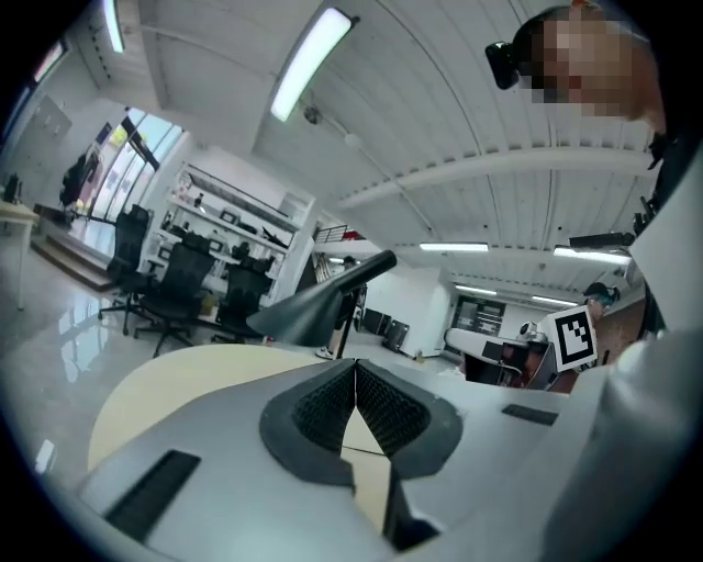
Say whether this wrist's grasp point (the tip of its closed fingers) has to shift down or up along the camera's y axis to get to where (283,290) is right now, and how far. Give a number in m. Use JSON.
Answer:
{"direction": "down", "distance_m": 0.124}

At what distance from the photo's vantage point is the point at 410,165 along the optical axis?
176.0 centimetres

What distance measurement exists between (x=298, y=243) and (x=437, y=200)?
7.738 feet

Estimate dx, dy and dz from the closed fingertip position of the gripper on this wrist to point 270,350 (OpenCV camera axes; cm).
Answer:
(-40.7, 29.4, 61.9)

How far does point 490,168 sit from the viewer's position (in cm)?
112.8

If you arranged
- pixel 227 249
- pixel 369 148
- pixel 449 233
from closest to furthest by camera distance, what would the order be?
1. pixel 369 148
2. pixel 227 249
3. pixel 449 233

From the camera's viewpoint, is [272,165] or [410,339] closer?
[272,165]

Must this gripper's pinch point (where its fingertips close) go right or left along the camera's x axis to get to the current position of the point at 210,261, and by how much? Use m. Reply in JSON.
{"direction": "left", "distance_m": 1.585}

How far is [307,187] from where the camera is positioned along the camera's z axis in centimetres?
276.7

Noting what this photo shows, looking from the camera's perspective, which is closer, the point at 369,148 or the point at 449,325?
the point at 369,148

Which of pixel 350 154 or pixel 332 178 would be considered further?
pixel 332 178

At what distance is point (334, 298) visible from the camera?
29.2 cm

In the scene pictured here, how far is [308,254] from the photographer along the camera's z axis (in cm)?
486.9

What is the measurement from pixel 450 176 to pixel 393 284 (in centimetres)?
410.3

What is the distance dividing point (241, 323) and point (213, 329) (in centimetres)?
78.6

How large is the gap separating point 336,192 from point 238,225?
1.842 meters

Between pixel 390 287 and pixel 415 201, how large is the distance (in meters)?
3.376

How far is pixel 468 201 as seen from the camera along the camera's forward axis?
1.885 meters

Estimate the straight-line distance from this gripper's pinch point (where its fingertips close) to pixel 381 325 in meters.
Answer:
4.951

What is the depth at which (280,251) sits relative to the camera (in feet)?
7.935

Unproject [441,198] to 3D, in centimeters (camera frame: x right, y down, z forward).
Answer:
(128.7, -119.2, 208.7)

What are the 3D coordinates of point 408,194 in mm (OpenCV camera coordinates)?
(797, -1220, 2142)

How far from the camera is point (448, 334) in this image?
0.206m

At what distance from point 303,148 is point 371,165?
41.35 inches

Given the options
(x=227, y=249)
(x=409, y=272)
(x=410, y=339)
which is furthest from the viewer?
(x=409, y=272)

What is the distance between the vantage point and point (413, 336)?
4444 millimetres

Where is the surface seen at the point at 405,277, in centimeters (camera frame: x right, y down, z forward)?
(170.8, -9.4, 511.3)
